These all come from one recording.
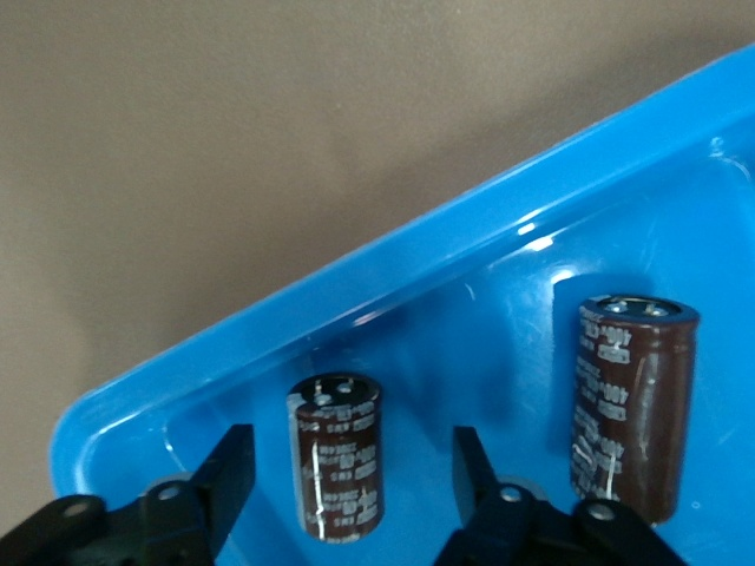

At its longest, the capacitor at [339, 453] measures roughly 5 cm.
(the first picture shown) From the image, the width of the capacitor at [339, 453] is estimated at 3 cm.
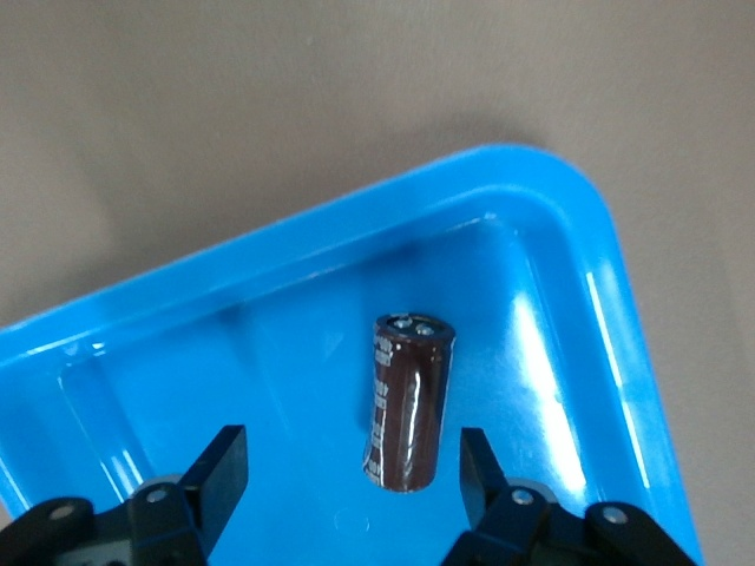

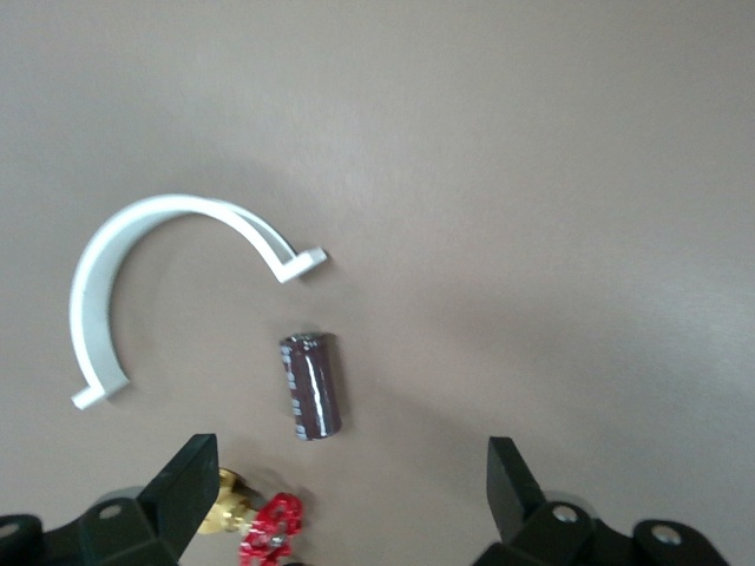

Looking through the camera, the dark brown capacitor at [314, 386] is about 28 cm away.
